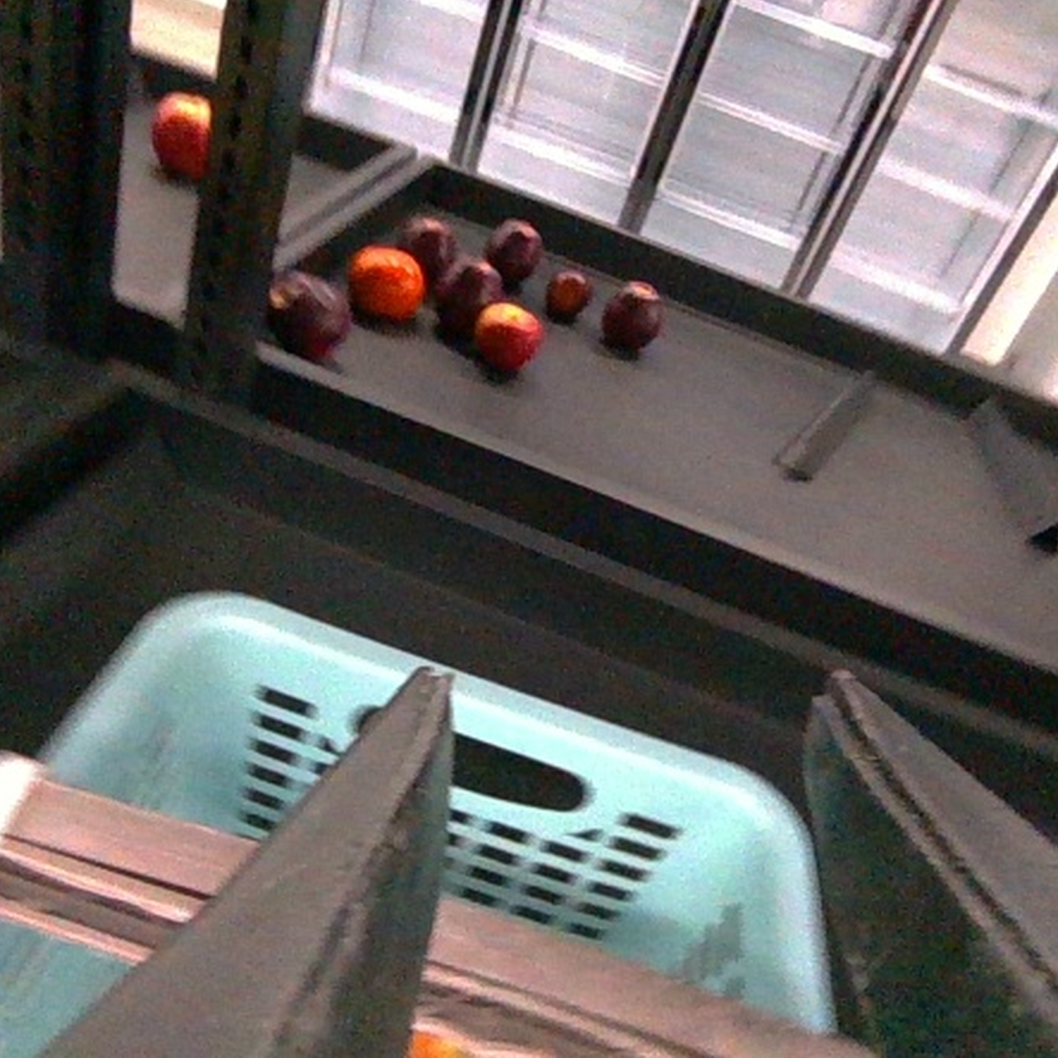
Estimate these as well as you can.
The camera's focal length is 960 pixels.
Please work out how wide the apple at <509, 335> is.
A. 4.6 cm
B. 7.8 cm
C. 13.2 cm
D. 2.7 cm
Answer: B
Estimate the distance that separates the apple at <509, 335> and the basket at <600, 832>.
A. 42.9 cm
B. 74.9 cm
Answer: B
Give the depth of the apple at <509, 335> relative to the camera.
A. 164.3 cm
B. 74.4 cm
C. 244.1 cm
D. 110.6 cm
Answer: D
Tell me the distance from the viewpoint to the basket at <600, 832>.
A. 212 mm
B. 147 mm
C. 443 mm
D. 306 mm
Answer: C
